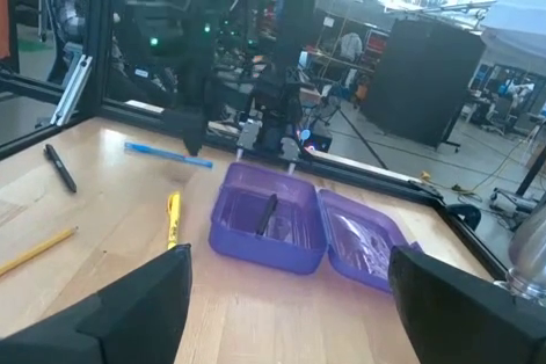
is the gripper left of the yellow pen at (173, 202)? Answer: No
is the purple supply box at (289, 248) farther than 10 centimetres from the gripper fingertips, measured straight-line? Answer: Yes
